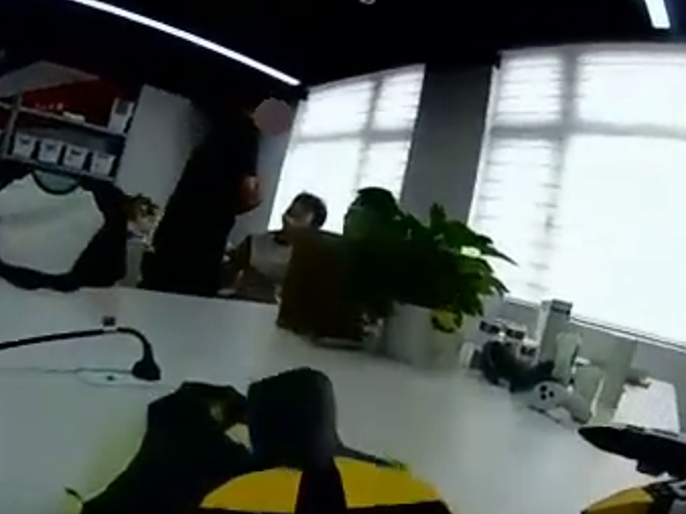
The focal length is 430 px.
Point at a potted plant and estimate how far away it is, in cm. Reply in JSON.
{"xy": [421, 275], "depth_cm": 93.7}
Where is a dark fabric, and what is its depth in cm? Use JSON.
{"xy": [100, 265], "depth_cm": 98.4}
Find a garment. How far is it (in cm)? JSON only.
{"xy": [185, 265], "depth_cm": 160.7}
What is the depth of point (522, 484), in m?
0.399
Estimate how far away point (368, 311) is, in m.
1.058
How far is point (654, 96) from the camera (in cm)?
178.2
